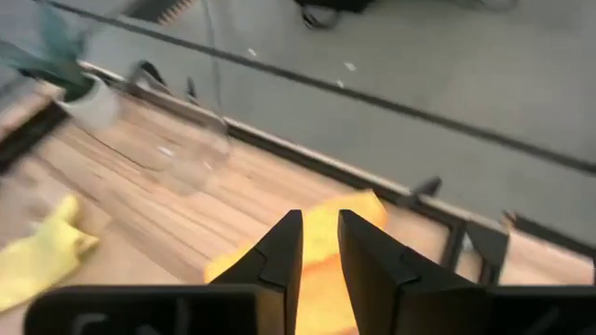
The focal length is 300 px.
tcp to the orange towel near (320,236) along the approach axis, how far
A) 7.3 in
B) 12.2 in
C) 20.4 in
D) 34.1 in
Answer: B) 12.2 in
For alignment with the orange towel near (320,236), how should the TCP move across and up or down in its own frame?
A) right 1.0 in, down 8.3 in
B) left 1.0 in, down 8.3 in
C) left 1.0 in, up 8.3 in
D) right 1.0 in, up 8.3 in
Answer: A) right 1.0 in, down 8.3 in
